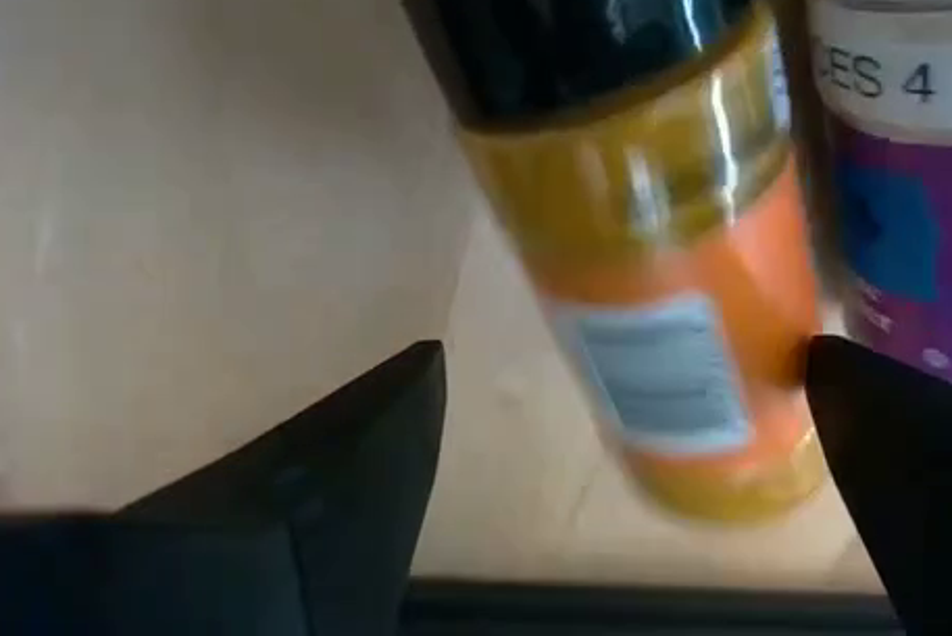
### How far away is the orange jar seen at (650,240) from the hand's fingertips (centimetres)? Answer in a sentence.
The Euclidean distance from the gripper fingertips to the orange jar seen at (650,240) is 3.0 centimetres.

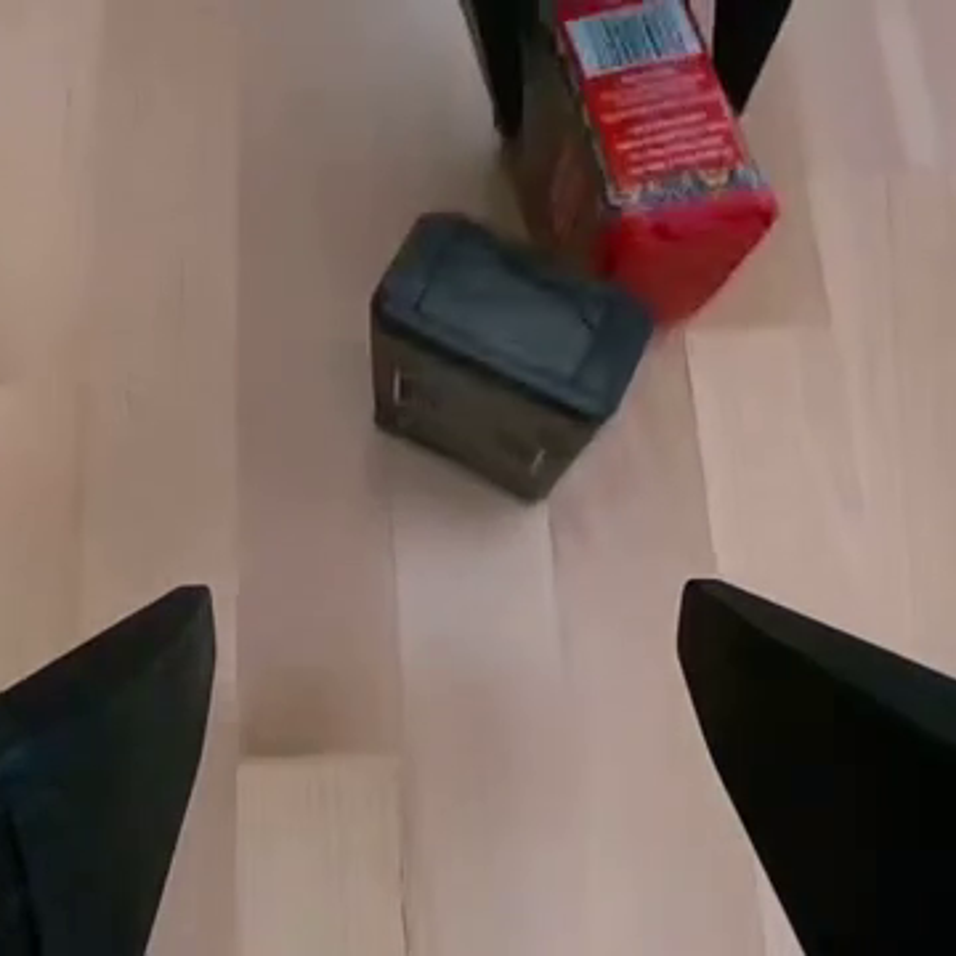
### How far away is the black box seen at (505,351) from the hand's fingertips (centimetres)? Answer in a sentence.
The Euclidean distance from the gripper fingertips to the black box seen at (505,351) is 9.1 centimetres.

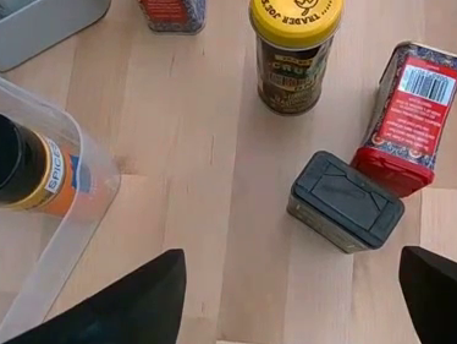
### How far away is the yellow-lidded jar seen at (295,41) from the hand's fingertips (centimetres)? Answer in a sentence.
The Euclidean distance from the gripper fingertips to the yellow-lidded jar seen at (295,41) is 14.0 centimetres.

